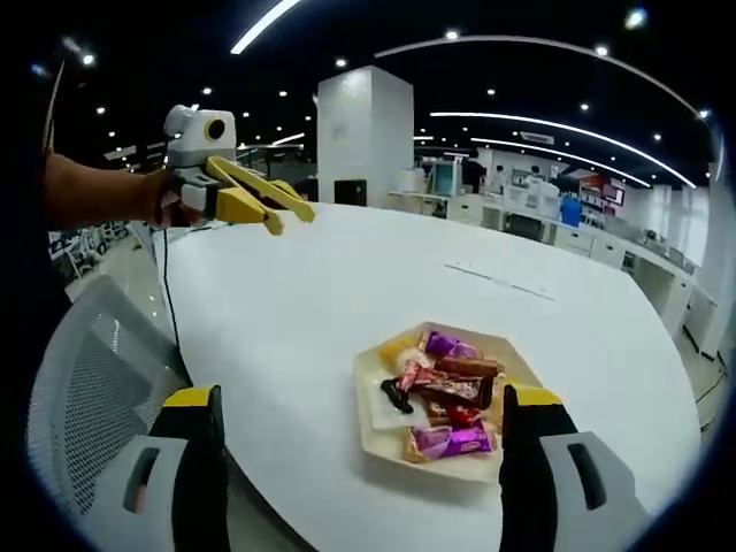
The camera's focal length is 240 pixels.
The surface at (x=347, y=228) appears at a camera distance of 96 cm.
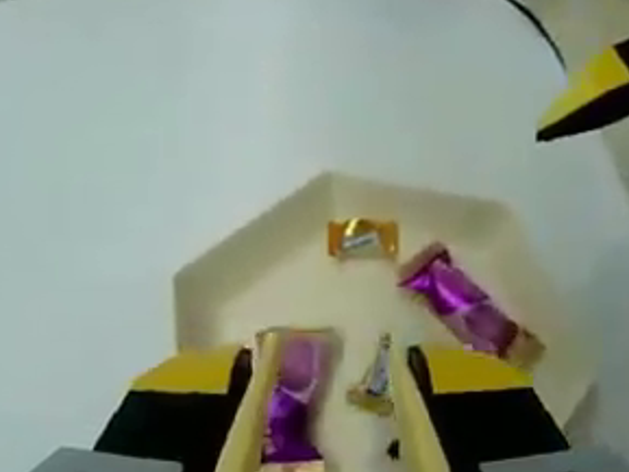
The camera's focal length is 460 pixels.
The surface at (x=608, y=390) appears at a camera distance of 21 cm.
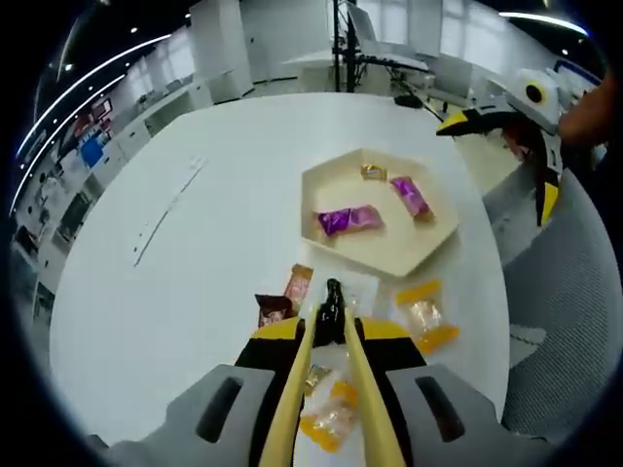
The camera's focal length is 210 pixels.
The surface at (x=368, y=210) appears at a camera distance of 25 cm.
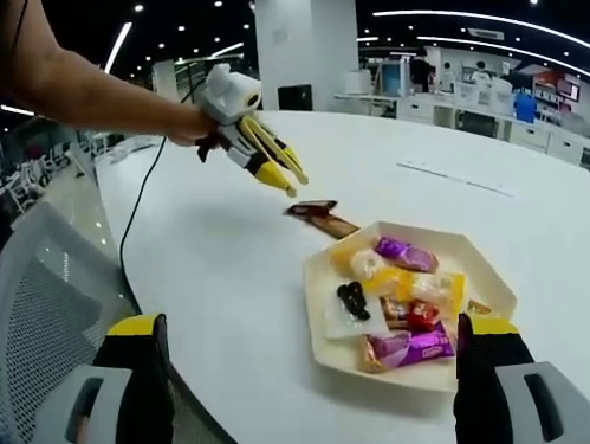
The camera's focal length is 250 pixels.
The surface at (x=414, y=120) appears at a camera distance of 210 cm.
